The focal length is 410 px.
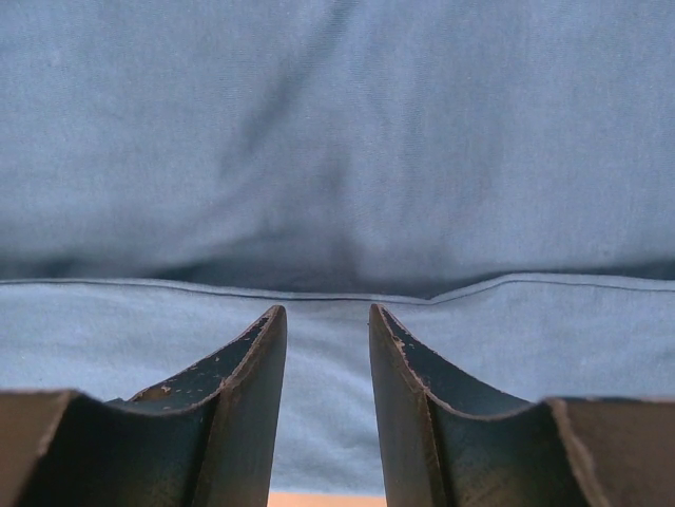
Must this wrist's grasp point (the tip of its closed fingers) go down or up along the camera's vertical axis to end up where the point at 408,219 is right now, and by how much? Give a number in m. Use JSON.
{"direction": "up", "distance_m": 0.036}

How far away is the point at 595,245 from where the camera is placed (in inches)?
6.74

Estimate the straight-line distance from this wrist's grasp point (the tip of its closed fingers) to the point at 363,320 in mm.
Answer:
36

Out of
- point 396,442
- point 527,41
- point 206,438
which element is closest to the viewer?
point 206,438

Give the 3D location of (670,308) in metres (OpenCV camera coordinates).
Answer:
(0.137, 0.021, 0.168)

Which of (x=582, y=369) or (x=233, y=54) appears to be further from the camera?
(x=582, y=369)

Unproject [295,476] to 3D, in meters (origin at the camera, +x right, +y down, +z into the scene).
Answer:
(-0.021, 0.110, 0.205)

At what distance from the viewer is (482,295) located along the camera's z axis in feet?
0.578

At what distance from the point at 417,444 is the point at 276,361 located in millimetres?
60

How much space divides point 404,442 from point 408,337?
0.037m

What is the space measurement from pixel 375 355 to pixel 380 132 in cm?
8.5

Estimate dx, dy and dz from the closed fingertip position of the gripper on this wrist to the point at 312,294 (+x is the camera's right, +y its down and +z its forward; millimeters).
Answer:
(-7, -4, 28)

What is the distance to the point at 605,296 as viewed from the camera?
17.0cm

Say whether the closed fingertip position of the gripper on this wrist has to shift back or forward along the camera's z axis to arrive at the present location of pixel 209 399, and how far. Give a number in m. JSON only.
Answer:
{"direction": "back", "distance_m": 0.080}

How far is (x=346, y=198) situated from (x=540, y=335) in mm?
105

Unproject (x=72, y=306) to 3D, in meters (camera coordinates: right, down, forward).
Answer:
(-0.115, 0.022, 0.178)

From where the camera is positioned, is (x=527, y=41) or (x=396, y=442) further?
(x=527, y=41)

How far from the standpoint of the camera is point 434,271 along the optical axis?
176 mm

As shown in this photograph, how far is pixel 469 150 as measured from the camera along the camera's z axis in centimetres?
16.1

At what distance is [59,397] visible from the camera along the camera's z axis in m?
0.033

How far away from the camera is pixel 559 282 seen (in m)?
0.173

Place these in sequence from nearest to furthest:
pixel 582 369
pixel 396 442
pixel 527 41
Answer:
pixel 396 442 → pixel 527 41 → pixel 582 369

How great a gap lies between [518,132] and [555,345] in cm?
9.5

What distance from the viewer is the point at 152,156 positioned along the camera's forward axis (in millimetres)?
163

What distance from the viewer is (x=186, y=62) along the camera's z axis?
0.502 ft

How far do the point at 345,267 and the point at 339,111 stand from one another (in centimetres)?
6.3
